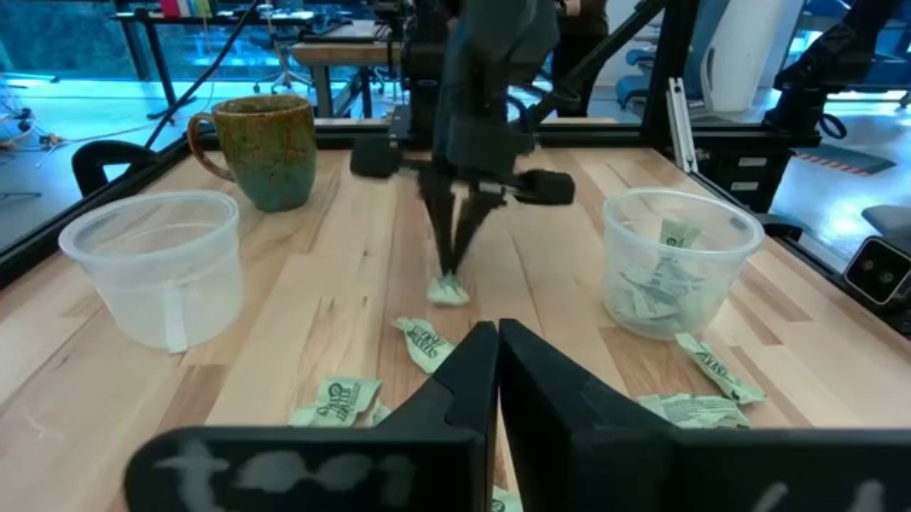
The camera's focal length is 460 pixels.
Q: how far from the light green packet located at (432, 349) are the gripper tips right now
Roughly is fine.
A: 234 mm
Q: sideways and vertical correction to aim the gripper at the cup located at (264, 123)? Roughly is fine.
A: left: 211 mm, up: 28 mm
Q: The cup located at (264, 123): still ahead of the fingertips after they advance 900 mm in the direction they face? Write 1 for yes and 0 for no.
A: 0
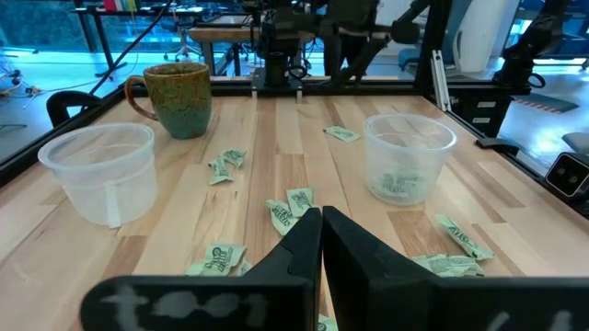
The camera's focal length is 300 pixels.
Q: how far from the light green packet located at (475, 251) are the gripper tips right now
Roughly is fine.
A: 273 mm
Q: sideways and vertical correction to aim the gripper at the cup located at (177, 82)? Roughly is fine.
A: left: 202 mm, up: 24 mm
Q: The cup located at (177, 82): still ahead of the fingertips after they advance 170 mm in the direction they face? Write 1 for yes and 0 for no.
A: 1
